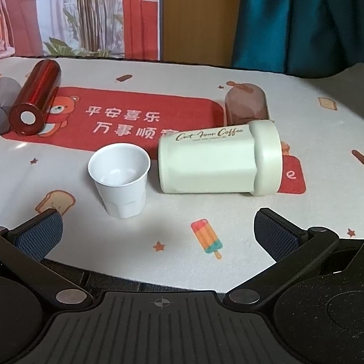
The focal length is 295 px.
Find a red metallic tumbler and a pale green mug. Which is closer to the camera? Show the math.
Red metallic tumbler: pixel (36, 100), depth ≈ 43.5 cm
Pale green mug: pixel (218, 159), depth ≈ 30.9 cm
Compare the depths: 30.9 < 43.5
Closer: pale green mug
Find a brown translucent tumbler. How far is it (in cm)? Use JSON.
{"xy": [245, 104], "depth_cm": 42.8}
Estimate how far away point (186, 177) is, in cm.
31.6
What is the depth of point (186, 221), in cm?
32.3
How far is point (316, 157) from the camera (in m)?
0.403
